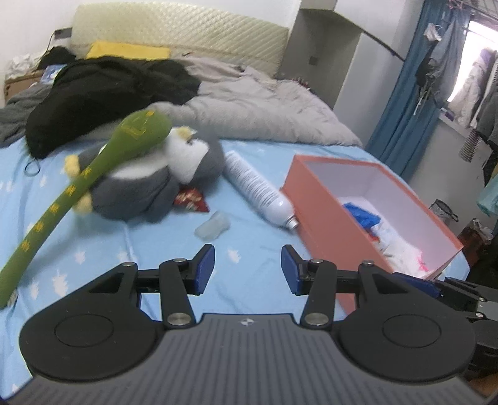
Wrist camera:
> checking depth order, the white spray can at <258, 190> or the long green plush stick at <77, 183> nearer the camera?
the long green plush stick
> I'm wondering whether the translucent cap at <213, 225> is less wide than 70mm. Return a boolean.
true
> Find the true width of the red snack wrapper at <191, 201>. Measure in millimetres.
~56mm
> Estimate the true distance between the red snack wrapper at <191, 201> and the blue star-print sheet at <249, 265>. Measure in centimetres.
~15.3cm
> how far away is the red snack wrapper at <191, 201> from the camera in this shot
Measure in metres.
~0.414m
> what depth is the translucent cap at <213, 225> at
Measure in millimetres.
~409mm
